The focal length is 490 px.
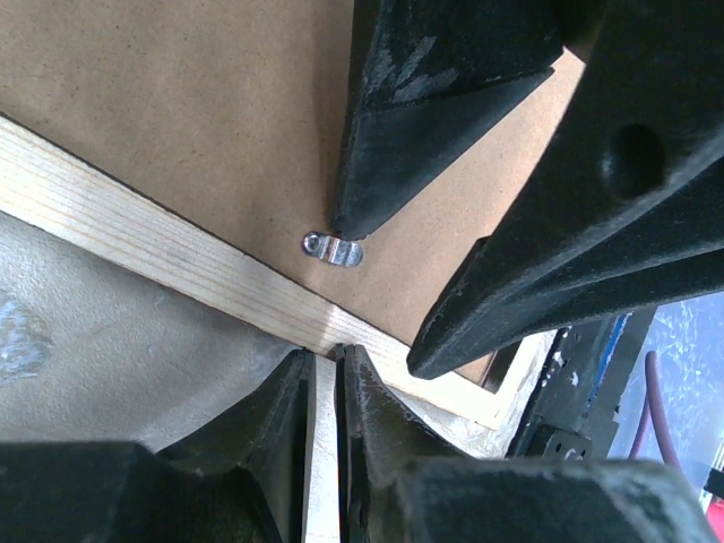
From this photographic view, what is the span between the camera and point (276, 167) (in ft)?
0.427

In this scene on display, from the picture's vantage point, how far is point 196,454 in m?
0.070

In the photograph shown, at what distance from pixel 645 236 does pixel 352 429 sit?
6.1 centimetres

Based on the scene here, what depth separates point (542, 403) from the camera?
28.2 centimetres

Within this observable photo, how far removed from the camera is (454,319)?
0.317 feet

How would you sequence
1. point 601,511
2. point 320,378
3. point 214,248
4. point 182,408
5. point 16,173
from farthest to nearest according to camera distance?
1. point 320,378
2. point 182,408
3. point 214,248
4. point 16,173
5. point 601,511

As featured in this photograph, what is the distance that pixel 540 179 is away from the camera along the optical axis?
0.229ft

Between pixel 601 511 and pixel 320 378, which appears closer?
pixel 601 511

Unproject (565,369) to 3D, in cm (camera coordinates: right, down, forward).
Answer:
(12.1, 5.8, 29.0)

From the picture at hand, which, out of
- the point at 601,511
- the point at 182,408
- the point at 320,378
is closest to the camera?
the point at 601,511

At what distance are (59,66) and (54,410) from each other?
79 millimetres

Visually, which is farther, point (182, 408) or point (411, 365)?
point (182, 408)

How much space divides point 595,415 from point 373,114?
0.975 ft

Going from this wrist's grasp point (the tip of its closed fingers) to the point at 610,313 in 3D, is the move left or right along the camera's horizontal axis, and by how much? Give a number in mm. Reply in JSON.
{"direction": "right", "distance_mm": 65}

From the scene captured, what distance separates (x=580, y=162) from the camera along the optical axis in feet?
0.204

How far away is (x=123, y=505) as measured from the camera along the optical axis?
0.111ft

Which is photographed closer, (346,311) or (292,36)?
(292,36)

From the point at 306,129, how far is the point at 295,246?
0.032 metres

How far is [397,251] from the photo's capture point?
0.167m

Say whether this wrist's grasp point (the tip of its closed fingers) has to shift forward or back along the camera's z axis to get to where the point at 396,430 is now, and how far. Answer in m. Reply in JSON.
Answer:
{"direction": "back", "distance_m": 0.064}

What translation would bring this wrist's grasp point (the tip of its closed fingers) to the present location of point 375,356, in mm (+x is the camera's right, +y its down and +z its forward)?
(15, 1, 9)

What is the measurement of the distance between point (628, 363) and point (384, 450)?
0.327 m

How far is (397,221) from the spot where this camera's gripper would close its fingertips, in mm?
51

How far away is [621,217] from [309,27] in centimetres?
9.9

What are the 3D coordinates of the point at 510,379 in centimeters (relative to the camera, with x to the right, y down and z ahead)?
(6.6, 4.8, 21.6)

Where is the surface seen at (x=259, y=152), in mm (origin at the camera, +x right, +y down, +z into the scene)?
(-27, -31, 126)

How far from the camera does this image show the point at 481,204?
19.1cm
